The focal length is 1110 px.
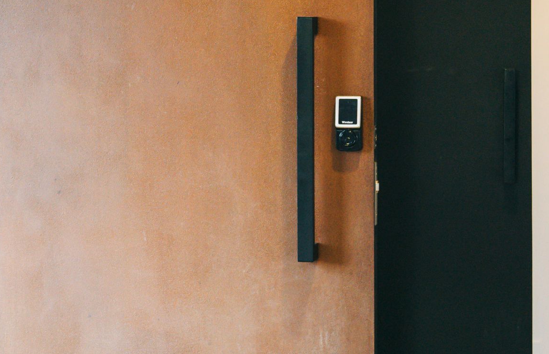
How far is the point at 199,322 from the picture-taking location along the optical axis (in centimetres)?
281

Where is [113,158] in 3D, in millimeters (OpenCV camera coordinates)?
(-406, -47, 2808)

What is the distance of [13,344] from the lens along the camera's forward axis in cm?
289

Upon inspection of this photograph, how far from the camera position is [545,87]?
4.48 meters

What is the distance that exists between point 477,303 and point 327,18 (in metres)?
0.87

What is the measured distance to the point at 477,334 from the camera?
9.76ft

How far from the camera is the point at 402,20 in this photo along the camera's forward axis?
2.91 m

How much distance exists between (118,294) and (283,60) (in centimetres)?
73

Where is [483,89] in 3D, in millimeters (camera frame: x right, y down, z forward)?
(546, -229, 2899)

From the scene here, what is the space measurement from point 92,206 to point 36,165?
0.18 m

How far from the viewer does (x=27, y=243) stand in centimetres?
286

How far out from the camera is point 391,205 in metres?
2.98

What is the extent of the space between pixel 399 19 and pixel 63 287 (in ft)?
3.65

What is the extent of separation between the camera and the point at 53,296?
2860mm

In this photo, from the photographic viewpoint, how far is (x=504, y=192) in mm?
2935

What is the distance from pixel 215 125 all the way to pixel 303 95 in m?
0.25

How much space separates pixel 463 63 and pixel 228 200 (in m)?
0.72

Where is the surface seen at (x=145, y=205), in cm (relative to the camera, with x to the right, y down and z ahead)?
(-33, 7, 281)
